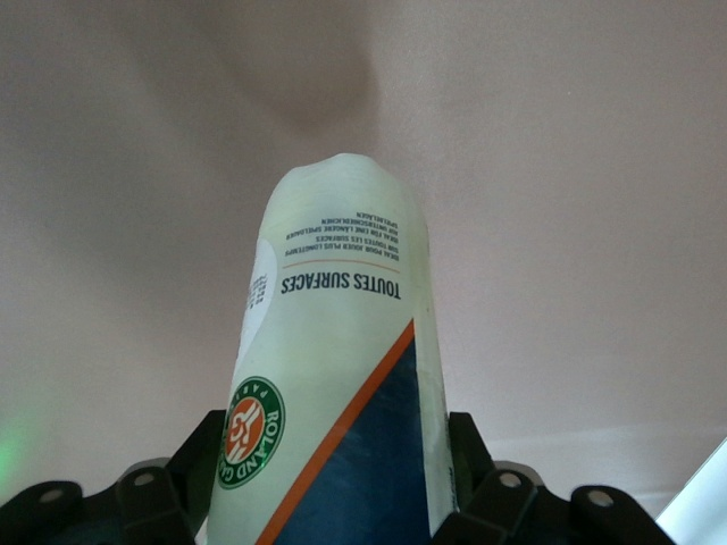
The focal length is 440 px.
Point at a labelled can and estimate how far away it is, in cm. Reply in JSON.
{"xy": [334, 453], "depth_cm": 11.0}
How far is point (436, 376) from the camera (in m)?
0.14
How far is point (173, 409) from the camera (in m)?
0.45
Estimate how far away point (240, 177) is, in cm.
27.3
